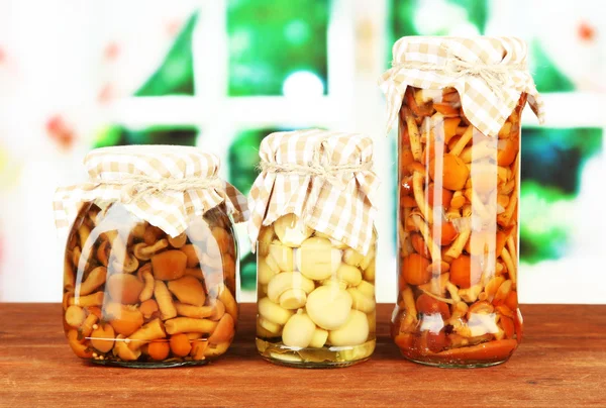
Question: What distance is the beige checkered cloth at pixel x=153, y=172 from the camera at, in inches? Use a full sentence.
Answer: The estimated depth of the beige checkered cloth at pixel x=153, y=172 from the camera is 27.7 inches.

Question: The medium glass jar at pixel x=457, y=234 to the brown mushroom at pixel x=450, y=172, how far, in inches? Use a full sentence.
Answer: distance from the medium glass jar at pixel x=457, y=234 to the brown mushroom at pixel x=450, y=172 is roughly 1.3 inches

Question: which is deeper the brown mushroom at pixel x=450, y=172 or the point at x=352, y=69
Use a full sentence.
Answer: Out of the brown mushroom at pixel x=450, y=172 and the point at x=352, y=69, the one further from the camera is the point at x=352, y=69.

Question: Find the real distance, not the image one, between the beige checkered cloth at pixel x=153, y=172 and the honey mushroom at pixel x=189, y=325. In inches, please. Reply in plain English.
Answer: Straight-line distance, the beige checkered cloth at pixel x=153, y=172 to the honey mushroom at pixel x=189, y=325: 3.3 inches.

Question: I'd like the distance from the camera to the honey mushroom at pixel x=189, y=325. In inches, please. Use a full sentence.
Answer: The honey mushroom at pixel x=189, y=325 appears at a camera distance of 28.0 inches.

Question: Find the distance between the point at x=292, y=170 and the point at x=214, y=230. In inches, please. Use a full sentence.
Answer: The segment joining the point at x=292, y=170 and the point at x=214, y=230 has a length of 2.2 inches.

Question: distance from camera to the point at x=292, y=170, in inches? Use a full sentence.
Answer: The estimated depth of the point at x=292, y=170 from the camera is 28.0 inches.

Question: How far does the camera sit from the medium glass jar at pixel x=457, y=234, in inches? Use a full sentence.
Answer: The camera sees the medium glass jar at pixel x=457, y=234 at a depth of 28.1 inches.

